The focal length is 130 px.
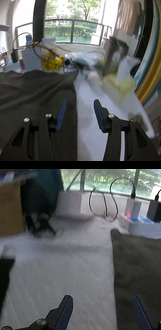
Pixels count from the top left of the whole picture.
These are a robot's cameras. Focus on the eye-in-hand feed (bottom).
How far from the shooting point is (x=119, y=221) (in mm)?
370

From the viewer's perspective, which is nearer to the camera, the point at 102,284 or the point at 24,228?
the point at 102,284

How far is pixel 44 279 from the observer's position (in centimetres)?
18.5

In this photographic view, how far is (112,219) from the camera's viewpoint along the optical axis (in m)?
0.377

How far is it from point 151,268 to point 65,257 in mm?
154

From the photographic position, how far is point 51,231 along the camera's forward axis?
0.292 m

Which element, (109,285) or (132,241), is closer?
(109,285)

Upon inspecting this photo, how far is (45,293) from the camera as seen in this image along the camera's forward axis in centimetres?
16.6

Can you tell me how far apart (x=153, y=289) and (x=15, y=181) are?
0.317 m

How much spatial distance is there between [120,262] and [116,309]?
91mm

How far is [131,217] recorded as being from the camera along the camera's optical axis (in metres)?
0.332

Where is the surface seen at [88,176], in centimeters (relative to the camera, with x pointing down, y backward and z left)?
(-100.5, -155.8, -6.8)

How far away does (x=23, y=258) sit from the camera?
8.67 inches

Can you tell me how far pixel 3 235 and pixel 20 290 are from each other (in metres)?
0.156

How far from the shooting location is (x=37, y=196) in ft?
1.101

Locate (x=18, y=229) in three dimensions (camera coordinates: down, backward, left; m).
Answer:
(-0.048, -0.271, 0.145)

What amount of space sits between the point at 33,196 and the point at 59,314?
0.344 metres

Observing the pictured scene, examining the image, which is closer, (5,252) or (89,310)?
(89,310)

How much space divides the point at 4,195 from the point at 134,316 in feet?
1.006

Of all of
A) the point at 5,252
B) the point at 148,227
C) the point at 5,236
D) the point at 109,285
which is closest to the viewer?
the point at 109,285

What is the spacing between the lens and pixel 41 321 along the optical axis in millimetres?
76

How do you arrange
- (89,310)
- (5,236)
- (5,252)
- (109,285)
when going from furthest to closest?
(5,236)
(5,252)
(109,285)
(89,310)

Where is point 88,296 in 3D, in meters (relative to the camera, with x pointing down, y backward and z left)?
(0.063, -0.165, -0.009)
